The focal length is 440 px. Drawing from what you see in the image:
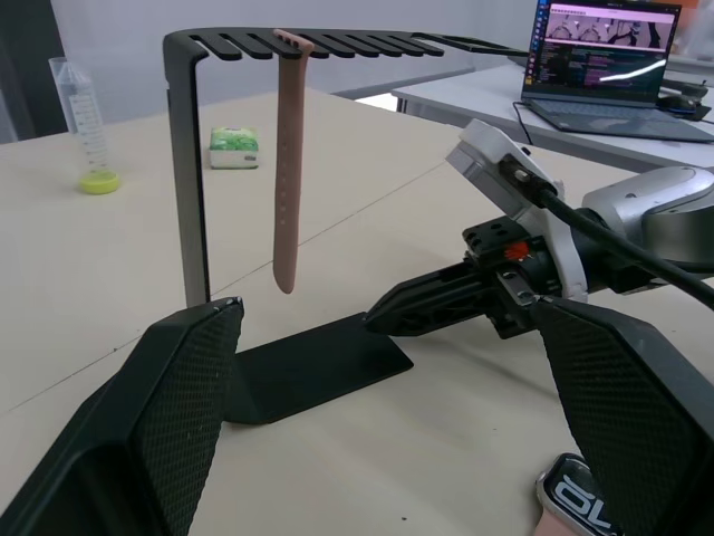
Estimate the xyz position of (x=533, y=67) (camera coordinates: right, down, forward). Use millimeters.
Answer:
(410, -463, 1001)

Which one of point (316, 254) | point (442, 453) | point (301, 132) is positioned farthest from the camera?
point (316, 254)

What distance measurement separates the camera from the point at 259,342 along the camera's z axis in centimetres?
26.7

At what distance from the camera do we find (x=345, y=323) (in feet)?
0.930

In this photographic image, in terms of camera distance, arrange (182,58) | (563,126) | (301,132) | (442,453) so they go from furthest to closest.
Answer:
(563,126) → (442,453) → (301,132) → (182,58)

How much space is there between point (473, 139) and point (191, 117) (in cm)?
15.0

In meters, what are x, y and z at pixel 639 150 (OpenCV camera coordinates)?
(0.525, -0.218, 0.799)

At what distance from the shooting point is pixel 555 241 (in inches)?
8.70

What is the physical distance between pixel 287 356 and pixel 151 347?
7.45 inches

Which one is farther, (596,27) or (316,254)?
(596,27)

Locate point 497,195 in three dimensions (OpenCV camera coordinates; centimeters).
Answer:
(7.8, -4.0, 24.3)

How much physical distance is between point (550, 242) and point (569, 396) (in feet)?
0.495

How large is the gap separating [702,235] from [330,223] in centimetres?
27.4

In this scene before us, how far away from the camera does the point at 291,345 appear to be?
26.4 centimetres

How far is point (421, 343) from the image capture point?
27.6 cm

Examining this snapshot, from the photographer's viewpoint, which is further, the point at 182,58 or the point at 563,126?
the point at 563,126

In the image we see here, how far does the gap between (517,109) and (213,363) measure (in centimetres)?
100.4

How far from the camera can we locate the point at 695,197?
22.5cm

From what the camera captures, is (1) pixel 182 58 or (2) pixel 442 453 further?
(2) pixel 442 453

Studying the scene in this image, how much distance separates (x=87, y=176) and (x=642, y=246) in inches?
17.67

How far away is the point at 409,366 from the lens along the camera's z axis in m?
0.257

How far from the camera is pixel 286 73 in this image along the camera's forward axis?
0.512 ft

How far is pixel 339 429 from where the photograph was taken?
221 millimetres
